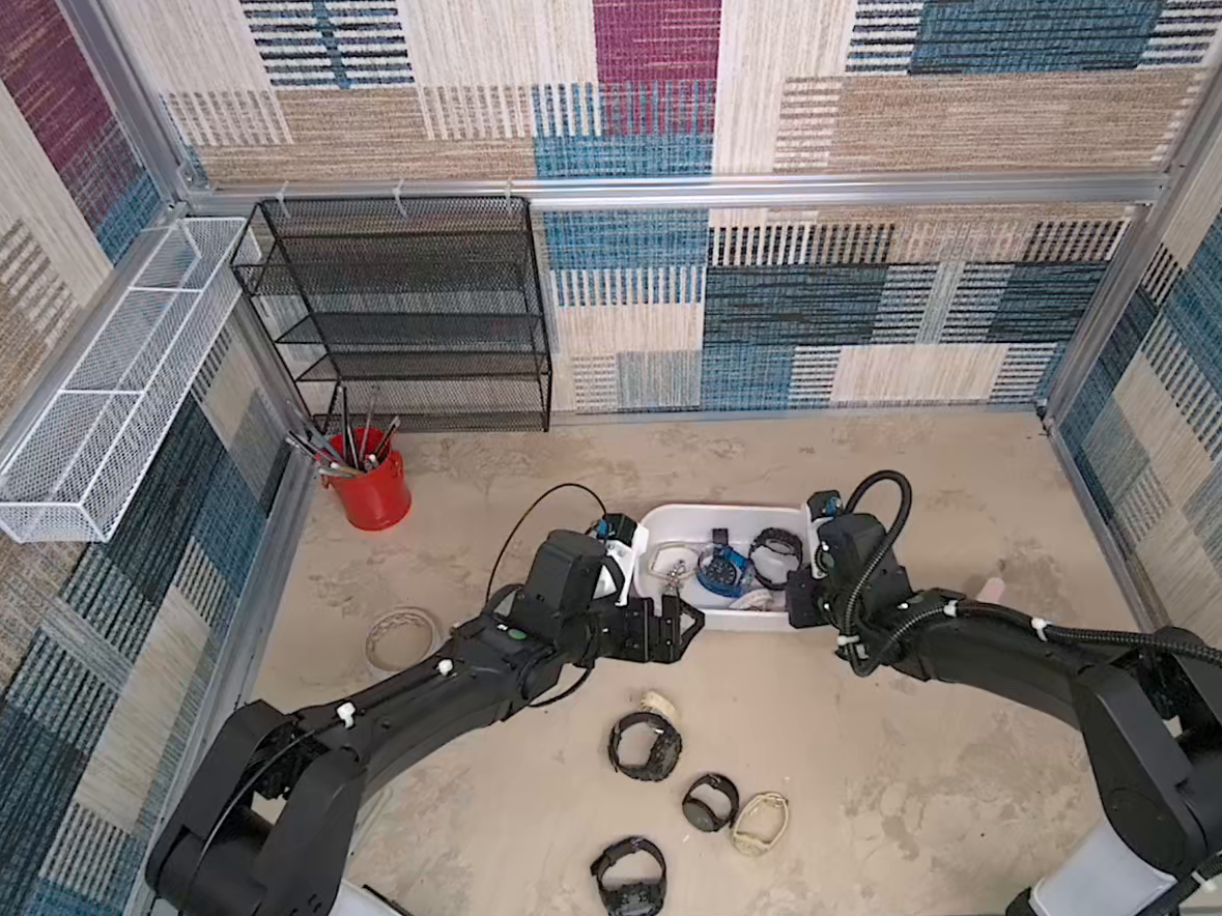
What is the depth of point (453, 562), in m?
1.077
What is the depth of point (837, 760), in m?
0.894
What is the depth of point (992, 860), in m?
0.827
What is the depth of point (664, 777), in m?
0.871
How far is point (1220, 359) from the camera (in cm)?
90.9
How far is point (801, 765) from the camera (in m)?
0.891
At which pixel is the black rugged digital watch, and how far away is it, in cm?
(773, 539), 102.4 cm
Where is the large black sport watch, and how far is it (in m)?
(664, 756), 0.856 m
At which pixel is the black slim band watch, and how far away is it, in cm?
(711, 801), 86.6 cm
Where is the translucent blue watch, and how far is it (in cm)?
(729, 572), 103.7 cm
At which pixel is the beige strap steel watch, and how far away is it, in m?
(656, 702), 0.886 m
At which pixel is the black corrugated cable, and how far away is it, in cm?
(1185, 643), 50.7 cm
